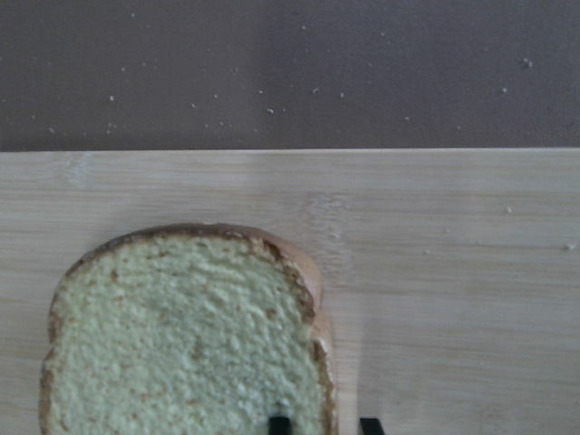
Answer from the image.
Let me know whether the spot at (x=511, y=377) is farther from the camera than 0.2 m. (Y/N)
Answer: N.
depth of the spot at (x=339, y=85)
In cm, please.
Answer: Approx. 18.0 cm.
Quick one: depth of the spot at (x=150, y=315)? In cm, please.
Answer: Approx. 15.5 cm.
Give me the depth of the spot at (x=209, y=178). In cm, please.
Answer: Approx. 17.3 cm.
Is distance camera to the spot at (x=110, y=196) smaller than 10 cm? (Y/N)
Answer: N.
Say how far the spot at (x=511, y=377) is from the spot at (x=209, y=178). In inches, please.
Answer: Approx. 5.5 in.
